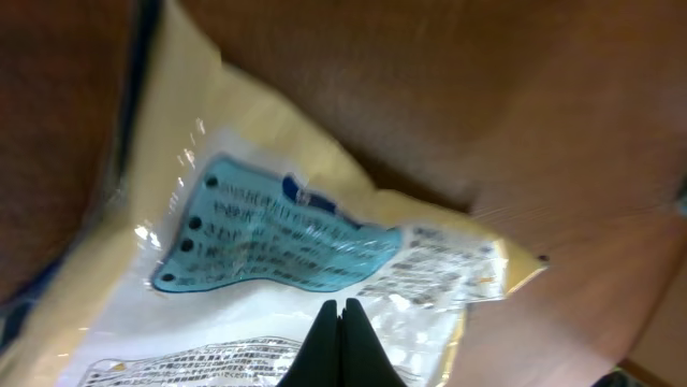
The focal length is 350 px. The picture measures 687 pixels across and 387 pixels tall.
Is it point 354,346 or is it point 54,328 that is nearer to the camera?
point 354,346

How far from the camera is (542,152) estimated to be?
0.726 ft

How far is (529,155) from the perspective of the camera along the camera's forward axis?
0.214m

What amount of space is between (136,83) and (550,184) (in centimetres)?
25.1

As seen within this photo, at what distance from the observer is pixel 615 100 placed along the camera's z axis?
0.810 ft

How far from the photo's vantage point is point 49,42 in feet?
0.274

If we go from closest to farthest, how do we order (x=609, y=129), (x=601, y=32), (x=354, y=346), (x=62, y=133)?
1. (x=354, y=346)
2. (x=62, y=133)
3. (x=601, y=32)
4. (x=609, y=129)

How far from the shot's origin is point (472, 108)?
0.171 m

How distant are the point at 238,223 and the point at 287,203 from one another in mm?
17

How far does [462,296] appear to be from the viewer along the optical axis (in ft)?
0.598

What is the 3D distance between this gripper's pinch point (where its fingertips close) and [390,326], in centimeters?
9.9

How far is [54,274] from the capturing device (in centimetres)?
10.2

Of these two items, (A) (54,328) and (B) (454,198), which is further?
(B) (454,198)

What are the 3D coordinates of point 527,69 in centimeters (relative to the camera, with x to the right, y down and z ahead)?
(9.6, -6.6, 18.2)

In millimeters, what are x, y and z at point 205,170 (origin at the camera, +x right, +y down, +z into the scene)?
(-42, -7, 106)

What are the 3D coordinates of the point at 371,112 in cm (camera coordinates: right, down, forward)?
(1.1, -3.3, 14.1)

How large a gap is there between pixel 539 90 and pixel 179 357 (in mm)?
219

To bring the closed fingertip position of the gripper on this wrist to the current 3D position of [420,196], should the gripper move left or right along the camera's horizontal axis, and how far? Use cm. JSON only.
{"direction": "right", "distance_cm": 3.9}

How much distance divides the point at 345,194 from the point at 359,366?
0.264ft

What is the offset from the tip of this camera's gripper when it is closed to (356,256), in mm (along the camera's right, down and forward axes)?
(6, -9, 47)

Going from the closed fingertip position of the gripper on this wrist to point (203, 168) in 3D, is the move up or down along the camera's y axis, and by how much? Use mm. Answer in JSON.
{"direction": "up", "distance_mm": 42}

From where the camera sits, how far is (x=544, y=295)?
32.0 cm

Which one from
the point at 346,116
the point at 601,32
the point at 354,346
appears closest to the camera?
the point at 354,346

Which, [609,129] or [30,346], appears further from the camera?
[609,129]

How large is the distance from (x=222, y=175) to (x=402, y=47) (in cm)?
8.4

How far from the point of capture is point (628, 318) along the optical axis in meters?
0.550

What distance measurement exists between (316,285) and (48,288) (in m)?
0.087
